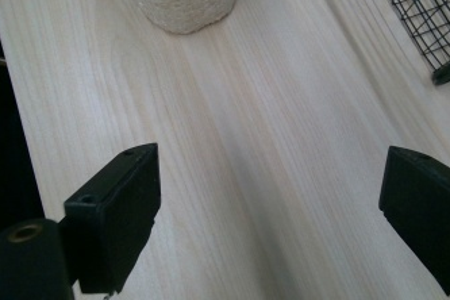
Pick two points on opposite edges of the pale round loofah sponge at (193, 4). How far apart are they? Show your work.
Physical span: about 5.5 cm
Opposite edges: (141, 4), (233, 4)
Apparent span = 233 - 141 = 92 px
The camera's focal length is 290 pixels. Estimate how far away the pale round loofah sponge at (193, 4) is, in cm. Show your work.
Distance from the camera = focal length * physical span / apparent span = 290 * 5.5 / 92 = 17.3 cm
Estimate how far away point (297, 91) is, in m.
0.18
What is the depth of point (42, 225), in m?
0.06
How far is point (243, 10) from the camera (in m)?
0.19
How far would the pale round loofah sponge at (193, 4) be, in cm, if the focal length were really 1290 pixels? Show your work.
Distance from the camera = focal length * physical span / apparent span = 1290 * 5.5 / 92 = 77.1 cm
